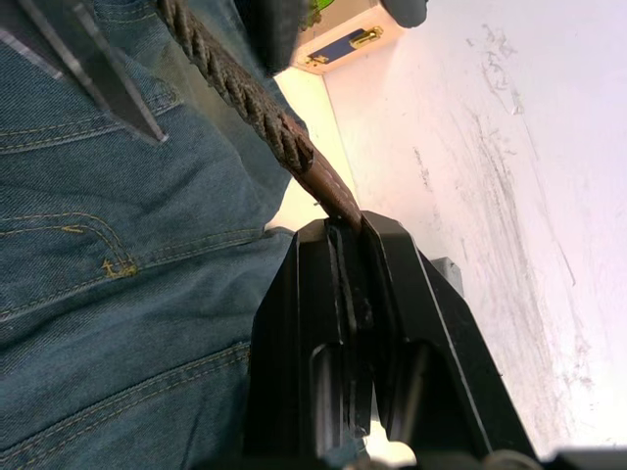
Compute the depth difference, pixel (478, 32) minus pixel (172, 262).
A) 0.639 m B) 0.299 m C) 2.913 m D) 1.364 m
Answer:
B) 0.299 m
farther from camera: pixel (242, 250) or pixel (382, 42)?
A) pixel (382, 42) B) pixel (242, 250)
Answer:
A) pixel (382, 42)
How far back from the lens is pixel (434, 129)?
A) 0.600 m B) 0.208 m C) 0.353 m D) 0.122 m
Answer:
A) 0.600 m
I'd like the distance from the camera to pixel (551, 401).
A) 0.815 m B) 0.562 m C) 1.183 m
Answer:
B) 0.562 m
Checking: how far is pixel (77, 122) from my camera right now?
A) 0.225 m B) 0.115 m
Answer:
A) 0.225 m
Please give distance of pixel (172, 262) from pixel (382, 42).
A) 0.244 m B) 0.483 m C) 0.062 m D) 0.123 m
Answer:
B) 0.483 m
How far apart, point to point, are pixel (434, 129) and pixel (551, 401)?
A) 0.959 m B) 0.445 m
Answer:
B) 0.445 m
